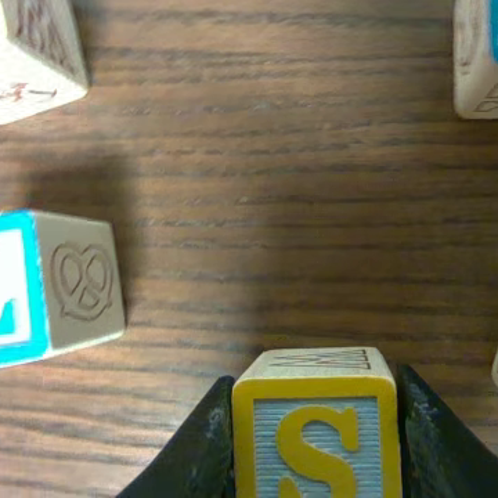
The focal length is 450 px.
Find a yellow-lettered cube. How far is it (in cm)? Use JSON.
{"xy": [313, 394], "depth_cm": 8.1}
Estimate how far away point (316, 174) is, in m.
0.113
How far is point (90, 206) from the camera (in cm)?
12.0
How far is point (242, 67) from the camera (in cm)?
11.7
